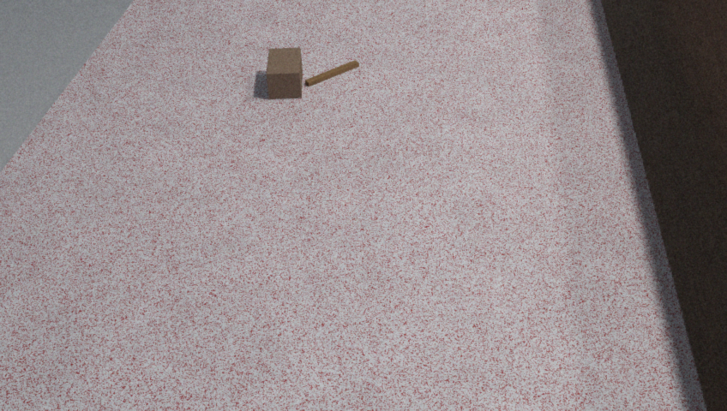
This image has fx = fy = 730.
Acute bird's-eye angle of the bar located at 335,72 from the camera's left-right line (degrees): 36 degrees
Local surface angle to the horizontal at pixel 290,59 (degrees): 0 degrees
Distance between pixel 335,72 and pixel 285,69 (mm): 92 mm
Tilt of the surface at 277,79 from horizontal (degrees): 90 degrees
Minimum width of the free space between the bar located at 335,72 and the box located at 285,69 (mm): 4 mm
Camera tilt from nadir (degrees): 48 degrees
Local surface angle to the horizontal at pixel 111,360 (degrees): 0 degrees
